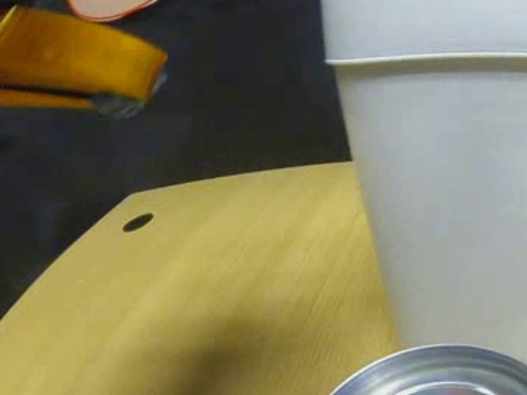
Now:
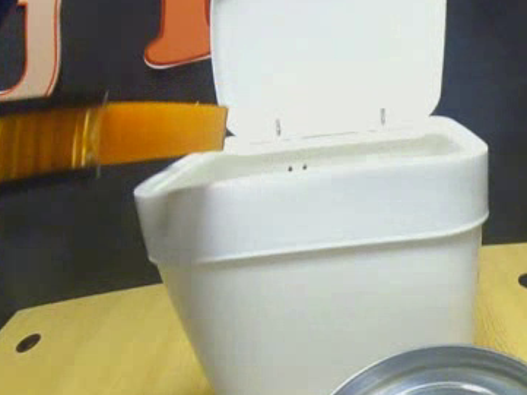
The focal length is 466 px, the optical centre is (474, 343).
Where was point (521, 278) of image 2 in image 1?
out of view
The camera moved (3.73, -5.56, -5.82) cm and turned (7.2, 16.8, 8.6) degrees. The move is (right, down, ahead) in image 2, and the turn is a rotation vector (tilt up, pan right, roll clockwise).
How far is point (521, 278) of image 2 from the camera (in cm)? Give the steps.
In image 1: out of view, so can't triangulate
Depth by eye ≈ 63.4 cm
